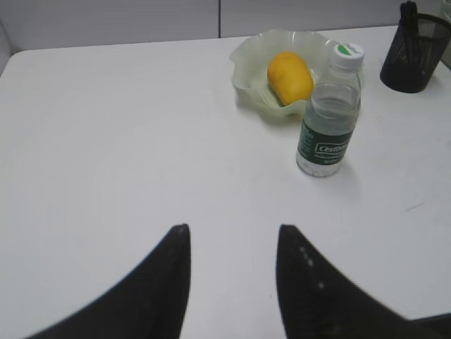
need width of the bottle at <332, 109>
[centimetres] Tell me briefly. 6 cm or so.
Which lies at the greater depth: the bottle at <332, 109> or the pen holder at <414, 56>? Answer in a sentence. The pen holder sits farther back.
